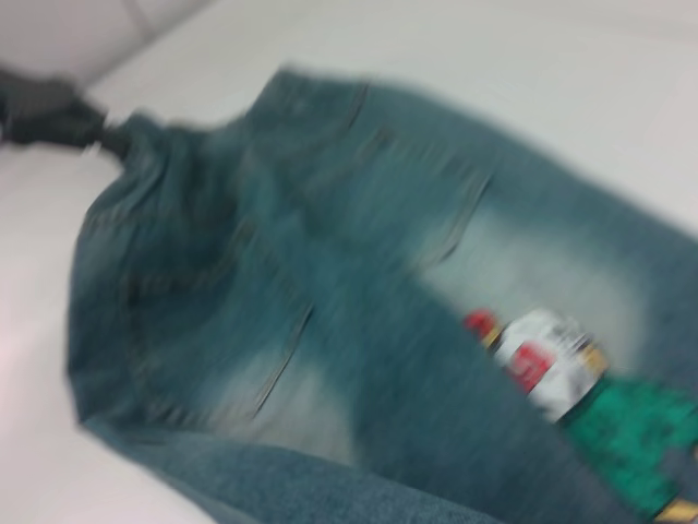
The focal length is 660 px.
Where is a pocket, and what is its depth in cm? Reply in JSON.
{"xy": [216, 330], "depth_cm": 43.2}
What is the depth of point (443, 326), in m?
0.353
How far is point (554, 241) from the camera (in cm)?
37.9
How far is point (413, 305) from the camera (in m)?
0.371
